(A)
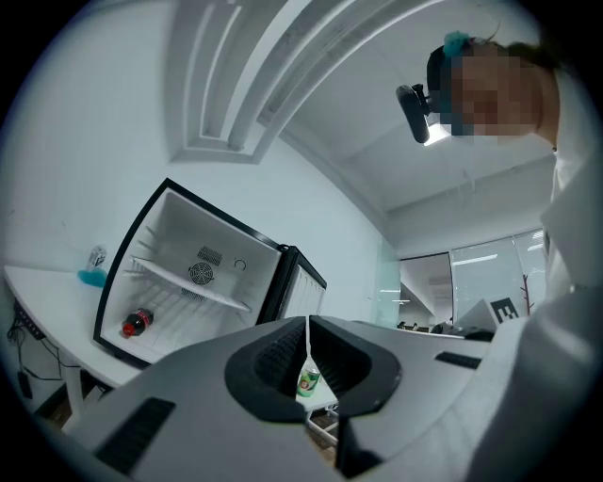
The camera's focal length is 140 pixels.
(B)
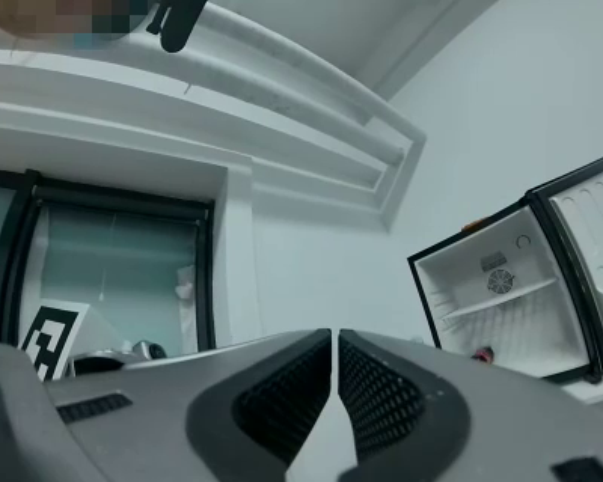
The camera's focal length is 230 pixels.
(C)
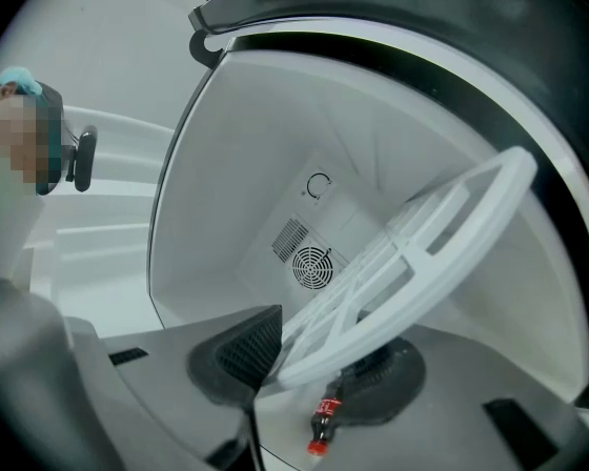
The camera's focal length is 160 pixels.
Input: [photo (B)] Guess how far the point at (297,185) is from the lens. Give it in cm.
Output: 122.9
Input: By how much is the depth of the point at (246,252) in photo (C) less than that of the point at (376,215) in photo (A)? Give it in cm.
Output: 196.9
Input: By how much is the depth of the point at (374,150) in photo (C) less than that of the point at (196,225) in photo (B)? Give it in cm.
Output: 102.7
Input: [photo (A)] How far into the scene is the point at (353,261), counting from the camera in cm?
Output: 154.2
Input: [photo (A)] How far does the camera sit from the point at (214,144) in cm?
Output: 88.3
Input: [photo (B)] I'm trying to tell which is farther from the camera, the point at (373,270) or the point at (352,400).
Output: point at (373,270)
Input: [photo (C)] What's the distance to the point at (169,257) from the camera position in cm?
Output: 21.7
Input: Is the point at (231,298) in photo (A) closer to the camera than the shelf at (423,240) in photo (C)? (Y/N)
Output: N
